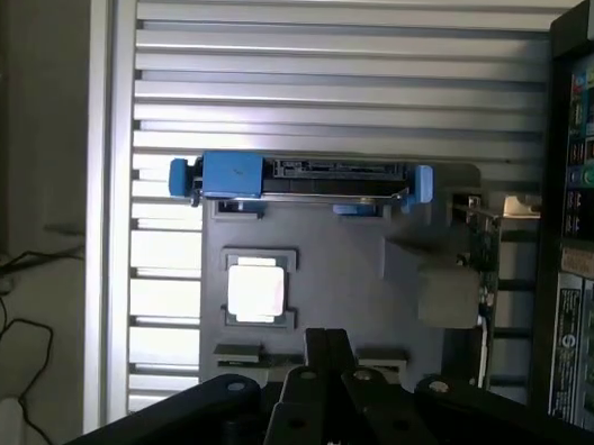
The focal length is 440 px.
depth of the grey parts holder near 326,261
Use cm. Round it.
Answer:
35
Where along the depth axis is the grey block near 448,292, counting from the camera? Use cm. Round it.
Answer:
21
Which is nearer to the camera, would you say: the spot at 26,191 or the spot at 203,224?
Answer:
spot at 203,224
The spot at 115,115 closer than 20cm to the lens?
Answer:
No
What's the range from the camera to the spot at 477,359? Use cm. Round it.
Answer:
28
